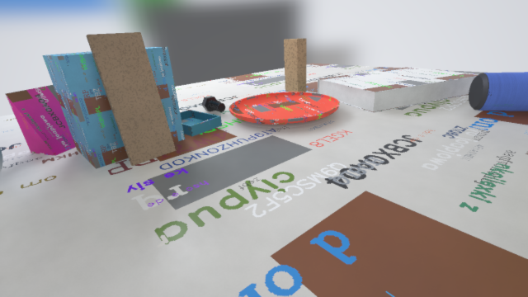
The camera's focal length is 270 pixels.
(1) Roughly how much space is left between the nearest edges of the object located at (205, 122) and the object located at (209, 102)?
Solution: ~3.3cm
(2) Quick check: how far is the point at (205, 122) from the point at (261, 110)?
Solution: ~10.8cm
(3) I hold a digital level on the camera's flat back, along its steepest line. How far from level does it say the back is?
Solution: ~67 degrees
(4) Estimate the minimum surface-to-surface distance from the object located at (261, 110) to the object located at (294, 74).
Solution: ~5.8cm
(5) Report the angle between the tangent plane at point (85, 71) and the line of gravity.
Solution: ~0 degrees
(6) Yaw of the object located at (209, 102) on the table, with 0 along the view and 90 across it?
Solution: ~36 degrees
